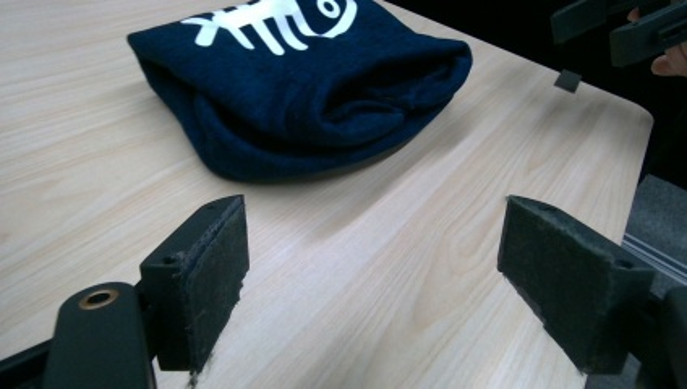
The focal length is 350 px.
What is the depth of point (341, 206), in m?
0.202
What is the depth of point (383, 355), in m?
0.149
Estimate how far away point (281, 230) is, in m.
0.185
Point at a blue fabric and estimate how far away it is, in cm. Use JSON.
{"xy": [302, 85], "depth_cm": 19.9}
